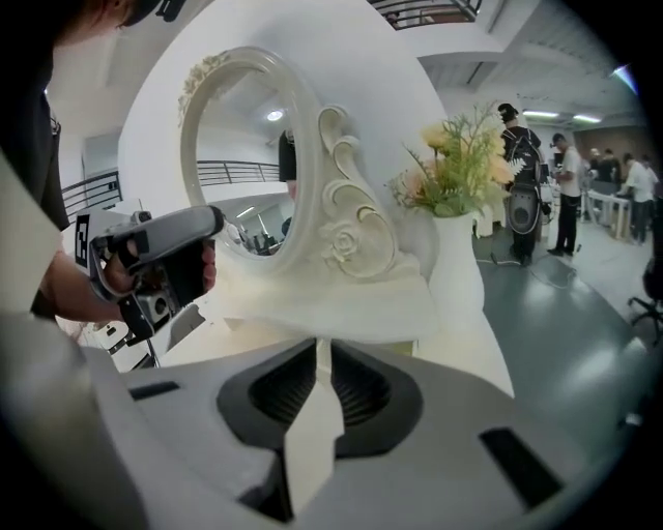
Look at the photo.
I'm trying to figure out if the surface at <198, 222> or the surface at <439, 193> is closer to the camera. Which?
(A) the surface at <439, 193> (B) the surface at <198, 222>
(B)

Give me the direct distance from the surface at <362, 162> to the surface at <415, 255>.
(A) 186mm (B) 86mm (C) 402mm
(A)

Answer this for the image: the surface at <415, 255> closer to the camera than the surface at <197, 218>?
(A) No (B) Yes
(A)

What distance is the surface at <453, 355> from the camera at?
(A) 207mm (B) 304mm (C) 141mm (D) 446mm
(A)

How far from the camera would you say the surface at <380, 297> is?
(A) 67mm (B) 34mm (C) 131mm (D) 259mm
(D)

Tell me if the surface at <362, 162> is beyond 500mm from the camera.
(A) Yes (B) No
(B)

